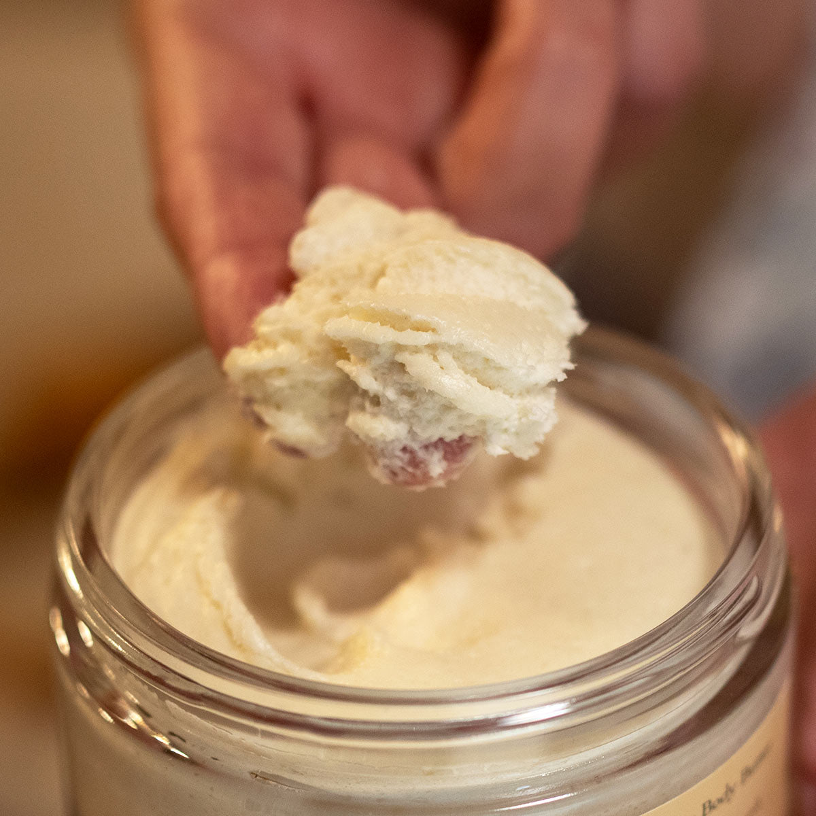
Is the clump of whipped body butter further back in the scene than the point at (661, 513)? -> no
Which has the lower depth value, the point at (615, 581) or the jar rim? -> the jar rim
depth from camera for the point at (260, 219)
Report lengths in cm. Say it as you would aloud. -> twenty-one centimetres
Let me know the depth of the point at (239, 247). Report lengths in cm. Say it as you would aloud. -> twenty centimetres
